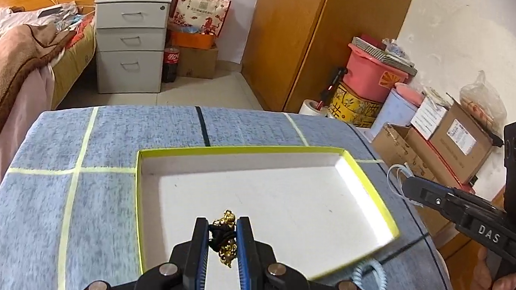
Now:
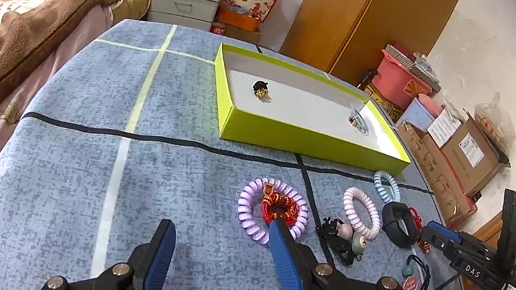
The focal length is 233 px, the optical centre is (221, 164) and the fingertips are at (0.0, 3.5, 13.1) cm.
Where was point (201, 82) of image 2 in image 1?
[123, 221]
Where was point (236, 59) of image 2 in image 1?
[163, 162]
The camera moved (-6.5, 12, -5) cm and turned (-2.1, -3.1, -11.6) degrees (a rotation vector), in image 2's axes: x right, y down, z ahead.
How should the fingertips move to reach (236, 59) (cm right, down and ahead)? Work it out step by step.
Match in image 1: (163, 162)
Lens distortion: too large to triangulate
Estimated depth: about 28.6 cm
Right of the camera: about 2.0 cm
Down from the camera: about -14.0 cm
Offset = (right, down, depth) - fingertips = (2.0, -14.0, 28.6) - (0.0, 3.5, 13.1) = (2.0, -17.5, 15.5) cm
If I closed now, would that point be between the fingertips? no
